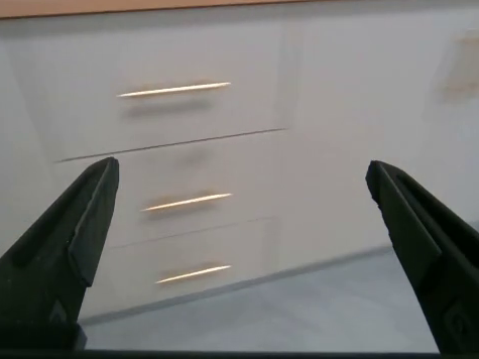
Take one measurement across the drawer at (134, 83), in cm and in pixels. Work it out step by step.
Physical size ≈ 39.0 cm
Edge pixels: (23, 91), (277, 73)
Apparent size = √((277 - 23)² + (91 - 73)²) = 255 px
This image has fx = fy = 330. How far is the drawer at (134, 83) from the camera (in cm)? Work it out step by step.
Distance = focal length · physical size / apparent size = 330 · 39.0 / 255 = 50.5 cm
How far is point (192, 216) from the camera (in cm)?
71.1
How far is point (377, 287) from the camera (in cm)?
93.9
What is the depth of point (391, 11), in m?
0.551
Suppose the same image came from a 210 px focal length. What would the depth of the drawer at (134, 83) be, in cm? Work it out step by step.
Distance = focal length · physical size / apparent size = 210 · 39.0 / 255 = 32.1 cm
